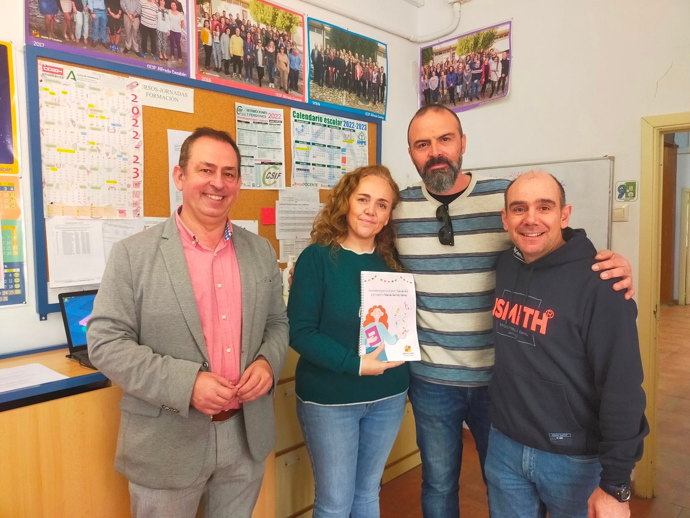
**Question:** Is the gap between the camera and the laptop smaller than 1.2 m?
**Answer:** no

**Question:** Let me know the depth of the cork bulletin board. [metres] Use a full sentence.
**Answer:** From the viewpoint of this photo, the cork bulletin board is 2.14 m away.

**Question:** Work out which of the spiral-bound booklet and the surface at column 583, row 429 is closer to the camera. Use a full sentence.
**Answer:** Of the spiral-bound booklet and the surface at column 583, row 429, nearest the camera position is the surface at column 583, row 429.

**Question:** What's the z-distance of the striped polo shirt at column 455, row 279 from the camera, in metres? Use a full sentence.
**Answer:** The camera is separated from the striped polo shirt at column 455, row 279 by 1.72 m.

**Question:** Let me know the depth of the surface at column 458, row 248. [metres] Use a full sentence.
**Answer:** The distance from the camera to the surface at column 458, row 248 is 1.74 m.

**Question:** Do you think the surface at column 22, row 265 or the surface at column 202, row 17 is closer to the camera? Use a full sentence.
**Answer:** Weighing the surface at column 22, row 265 against the surface at column 202, row 17 for camera distance, the nearer is the surface at column 22, row 265.

